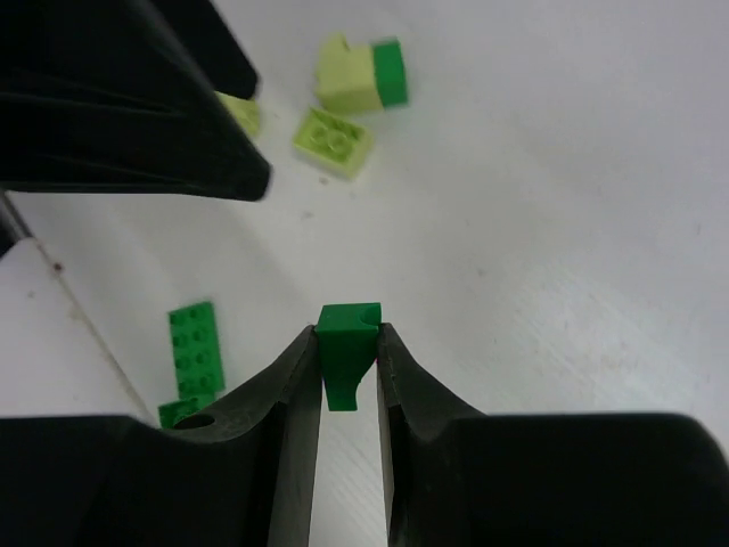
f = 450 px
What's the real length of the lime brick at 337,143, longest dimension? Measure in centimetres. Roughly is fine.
5
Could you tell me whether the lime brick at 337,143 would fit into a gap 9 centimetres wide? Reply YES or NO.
YES.
